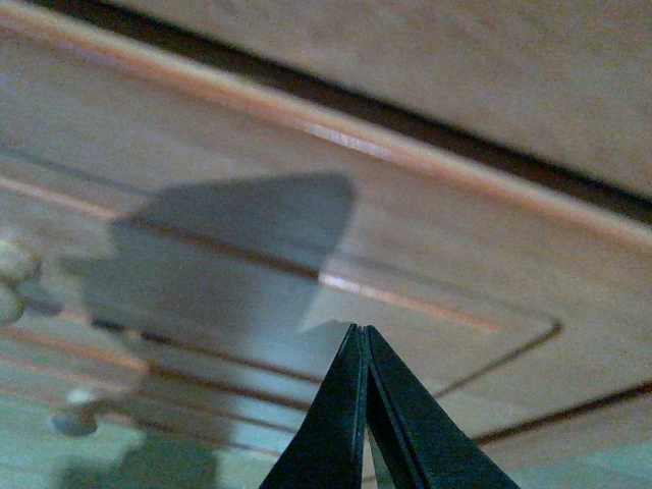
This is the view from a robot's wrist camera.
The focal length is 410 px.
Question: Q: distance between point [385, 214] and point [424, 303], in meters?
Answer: Estimated: 0.033 m.

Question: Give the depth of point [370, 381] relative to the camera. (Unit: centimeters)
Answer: The depth is 8.2 cm.

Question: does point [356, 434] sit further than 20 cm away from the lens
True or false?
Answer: False.

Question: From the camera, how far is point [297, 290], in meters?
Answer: It's 0.112 m away.

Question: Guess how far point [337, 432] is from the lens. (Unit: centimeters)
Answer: 6.5 cm or so.

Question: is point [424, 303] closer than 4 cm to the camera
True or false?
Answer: False.

